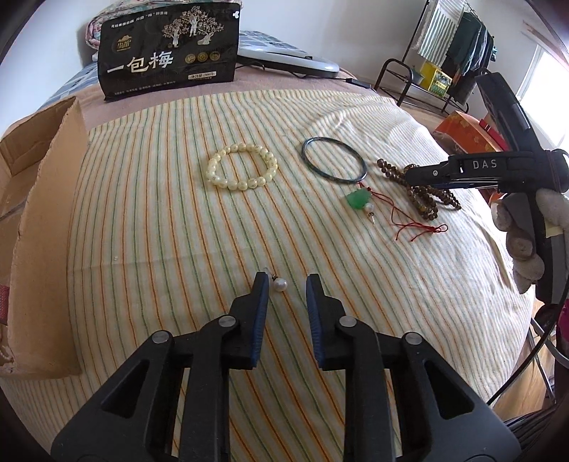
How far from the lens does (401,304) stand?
5.32 inches

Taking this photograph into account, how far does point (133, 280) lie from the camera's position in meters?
0.11

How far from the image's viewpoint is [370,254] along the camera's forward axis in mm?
155

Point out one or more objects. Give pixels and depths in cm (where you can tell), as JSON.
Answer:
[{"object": "open cardboard box", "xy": [46, 199]}, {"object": "cream bead bracelet", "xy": [243, 171]}, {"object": "black printed bag", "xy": [169, 53], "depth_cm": 22.5}, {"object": "blue bangle", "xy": [333, 161]}, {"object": "ring light", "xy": [288, 59]}, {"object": "small pearl earring", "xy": [280, 284], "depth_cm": 12.7}]

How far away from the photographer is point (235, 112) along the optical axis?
23.0 centimetres

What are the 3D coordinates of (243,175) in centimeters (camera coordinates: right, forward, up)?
(-3.3, 17.3, 4.0)

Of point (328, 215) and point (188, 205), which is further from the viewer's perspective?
point (328, 215)

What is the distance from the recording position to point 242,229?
0.14 m

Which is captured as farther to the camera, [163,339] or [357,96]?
[357,96]

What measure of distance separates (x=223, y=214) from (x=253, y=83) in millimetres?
280

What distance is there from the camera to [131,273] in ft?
0.36

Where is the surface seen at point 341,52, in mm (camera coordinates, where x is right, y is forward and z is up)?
(484, 1399, 1467)

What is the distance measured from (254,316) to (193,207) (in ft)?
0.32

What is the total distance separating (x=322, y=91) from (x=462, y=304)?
1.198ft

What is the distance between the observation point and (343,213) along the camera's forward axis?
0.17 m

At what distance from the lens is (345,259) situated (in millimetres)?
148

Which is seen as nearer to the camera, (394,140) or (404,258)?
(404,258)

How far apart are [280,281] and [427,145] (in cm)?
35.6
